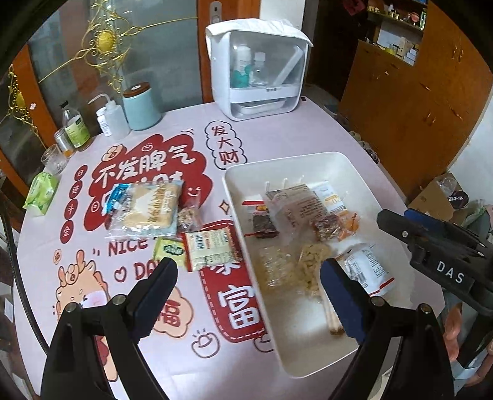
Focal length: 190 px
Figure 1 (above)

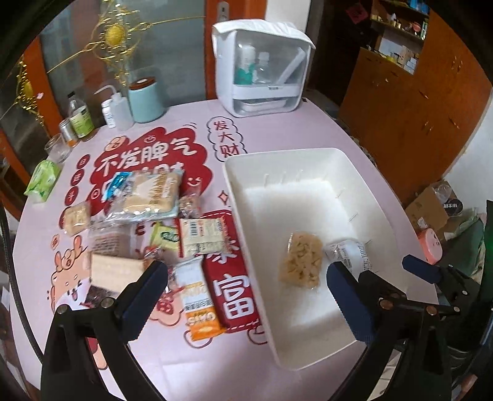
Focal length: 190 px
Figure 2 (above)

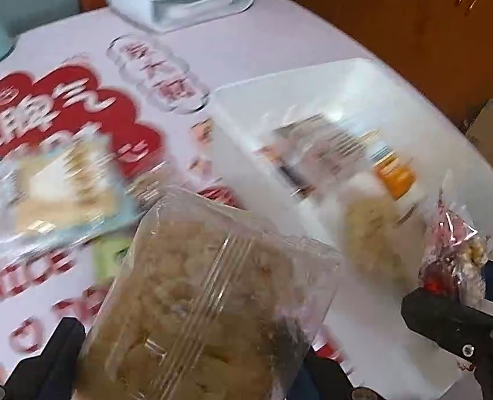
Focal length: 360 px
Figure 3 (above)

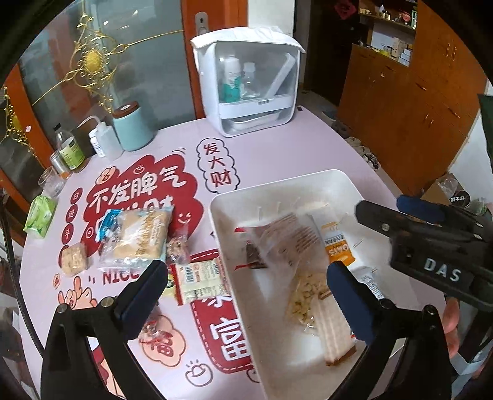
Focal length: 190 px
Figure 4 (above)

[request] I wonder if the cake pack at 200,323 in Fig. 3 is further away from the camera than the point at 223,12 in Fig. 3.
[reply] no
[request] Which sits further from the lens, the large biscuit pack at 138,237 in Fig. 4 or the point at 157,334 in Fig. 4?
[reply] the large biscuit pack at 138,237 in Fig. 4
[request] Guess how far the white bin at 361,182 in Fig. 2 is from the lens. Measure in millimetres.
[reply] 301mm
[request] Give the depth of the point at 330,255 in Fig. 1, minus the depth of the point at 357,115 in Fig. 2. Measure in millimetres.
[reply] -1315mm
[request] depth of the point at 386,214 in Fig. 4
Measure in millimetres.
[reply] 101mm
